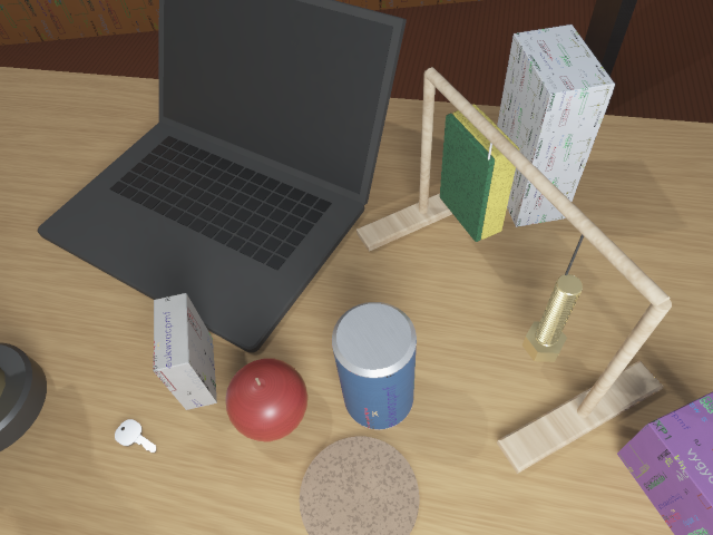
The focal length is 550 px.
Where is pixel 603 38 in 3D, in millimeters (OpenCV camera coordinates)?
(858, -796, 1915)

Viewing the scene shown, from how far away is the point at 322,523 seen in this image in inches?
18.08

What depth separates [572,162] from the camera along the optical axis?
55.9 cm

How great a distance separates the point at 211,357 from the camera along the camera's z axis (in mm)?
547

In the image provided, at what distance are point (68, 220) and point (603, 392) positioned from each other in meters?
0.61

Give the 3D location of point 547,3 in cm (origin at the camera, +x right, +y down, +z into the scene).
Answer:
(88.7, -122.3, 255.7)

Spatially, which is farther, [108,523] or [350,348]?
[108,523]

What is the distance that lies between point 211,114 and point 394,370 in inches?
18.34

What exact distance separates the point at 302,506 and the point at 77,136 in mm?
607

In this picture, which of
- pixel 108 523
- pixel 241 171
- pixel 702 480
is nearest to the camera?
pixel 702 480

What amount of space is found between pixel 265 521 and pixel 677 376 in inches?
15.68

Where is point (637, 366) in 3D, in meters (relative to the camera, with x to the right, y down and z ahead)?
(0.262, 0.092, 0.513)

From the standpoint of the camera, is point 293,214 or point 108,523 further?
point 293,214

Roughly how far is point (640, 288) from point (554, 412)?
0.611 ft

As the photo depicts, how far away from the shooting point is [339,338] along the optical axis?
426 millimetres

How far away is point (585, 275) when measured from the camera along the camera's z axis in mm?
588

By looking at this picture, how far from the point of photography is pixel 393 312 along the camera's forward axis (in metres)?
0.44

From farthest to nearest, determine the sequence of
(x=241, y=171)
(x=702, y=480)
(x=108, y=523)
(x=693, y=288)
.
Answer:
(x=241, y=171) > (x=693, y=288) > (x=108, y=523) > (x=702, y=480)

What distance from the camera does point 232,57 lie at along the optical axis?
2.190ft

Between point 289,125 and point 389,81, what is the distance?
14.4 cm

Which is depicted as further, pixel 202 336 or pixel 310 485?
pixel 202 336

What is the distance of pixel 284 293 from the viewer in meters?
0.59

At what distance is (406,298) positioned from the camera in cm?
58.7
